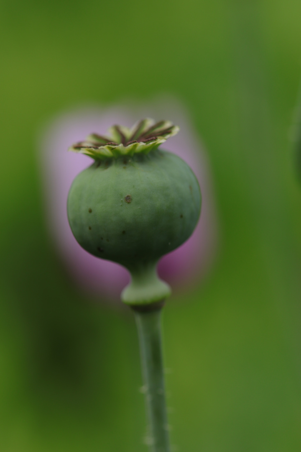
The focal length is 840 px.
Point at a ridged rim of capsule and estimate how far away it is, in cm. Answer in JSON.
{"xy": [127, 139], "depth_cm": 21.6}
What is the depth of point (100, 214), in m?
0.20
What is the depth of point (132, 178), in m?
0.20
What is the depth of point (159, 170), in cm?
20.0
